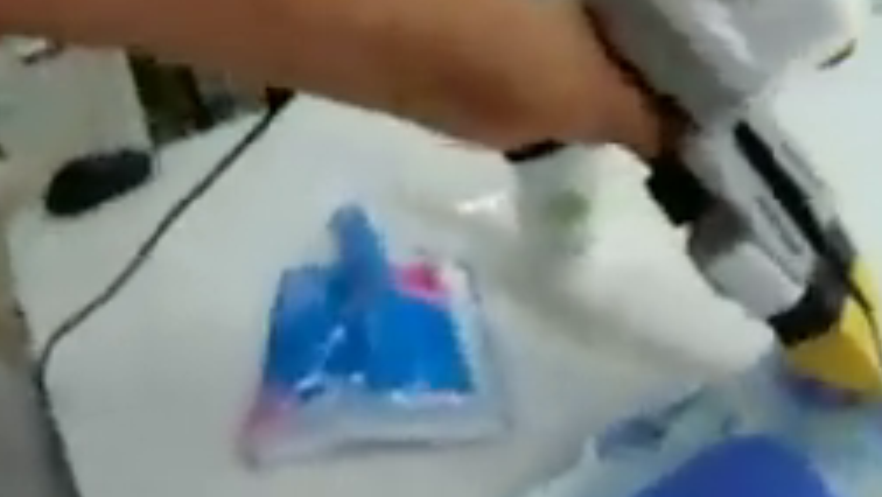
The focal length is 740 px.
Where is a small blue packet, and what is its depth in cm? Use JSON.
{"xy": [379, 348], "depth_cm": 30.0}
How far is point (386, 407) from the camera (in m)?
0.286
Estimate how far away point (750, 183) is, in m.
0.221
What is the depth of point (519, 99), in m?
0.213
